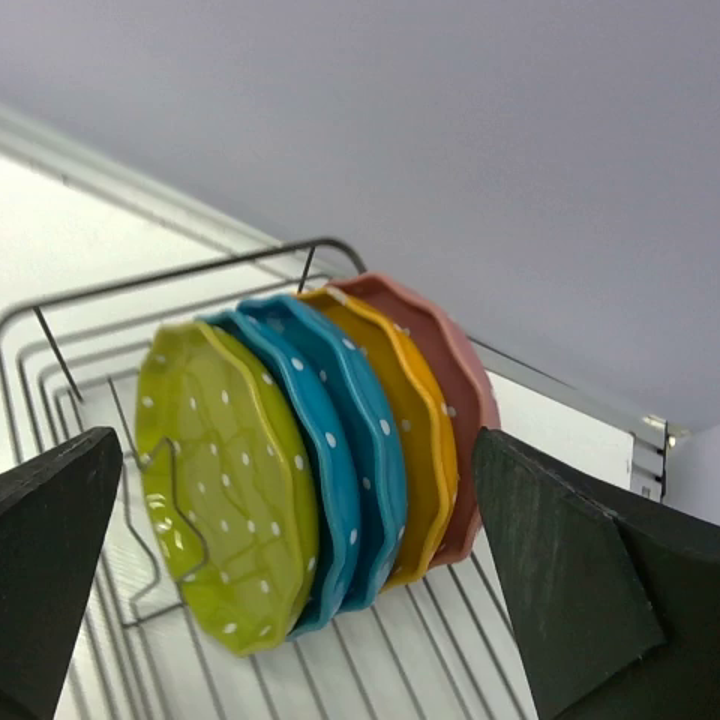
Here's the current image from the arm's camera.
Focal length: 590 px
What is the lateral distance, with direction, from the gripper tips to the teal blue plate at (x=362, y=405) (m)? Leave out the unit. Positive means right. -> +0.033
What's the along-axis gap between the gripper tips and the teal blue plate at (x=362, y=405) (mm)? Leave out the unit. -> 87
